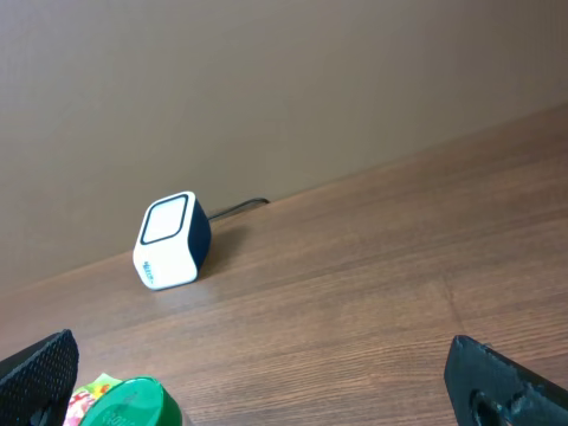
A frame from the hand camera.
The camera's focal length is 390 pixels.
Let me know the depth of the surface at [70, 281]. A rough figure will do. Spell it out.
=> Sixty-nine centimetres.
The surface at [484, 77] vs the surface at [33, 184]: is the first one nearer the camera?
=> Yes.
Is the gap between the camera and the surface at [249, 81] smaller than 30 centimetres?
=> No.
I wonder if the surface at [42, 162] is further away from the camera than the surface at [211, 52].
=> Yes.
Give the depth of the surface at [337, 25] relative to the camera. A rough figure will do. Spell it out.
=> Fifty-two centimetres.
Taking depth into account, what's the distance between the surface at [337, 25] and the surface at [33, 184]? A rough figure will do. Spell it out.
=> Fifty-six centimetres.
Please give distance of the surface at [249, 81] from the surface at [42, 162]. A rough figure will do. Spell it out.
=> Thirty-eight centimetres.
